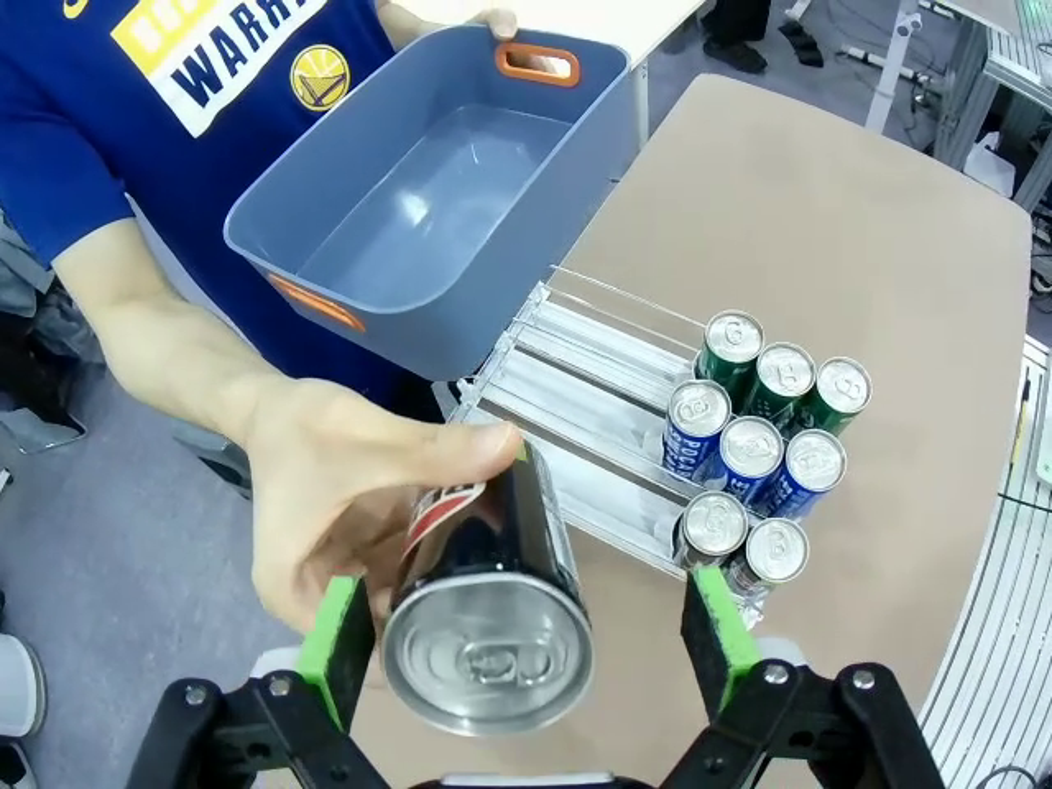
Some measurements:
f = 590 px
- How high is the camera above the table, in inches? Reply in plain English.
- The lens's height over the table is 23.0 inches.
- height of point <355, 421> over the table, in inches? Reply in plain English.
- Relative to the table, the height of point <355, 421> is 15.4 inches.
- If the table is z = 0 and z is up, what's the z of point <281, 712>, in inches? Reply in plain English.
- Relative to the table, the height of point <281, 712> is 19.3 inches.
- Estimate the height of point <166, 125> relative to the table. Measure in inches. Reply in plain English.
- Relative to the table, the height of point <166, 125> is 14.9 inches.
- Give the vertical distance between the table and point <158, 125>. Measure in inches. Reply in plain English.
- Relative to the table, the height of point <158, 125> is 15.1 inches.
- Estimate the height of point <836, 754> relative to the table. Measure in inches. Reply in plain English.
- Relative to the table, the height of point <836, 754> is 18.6 inches.
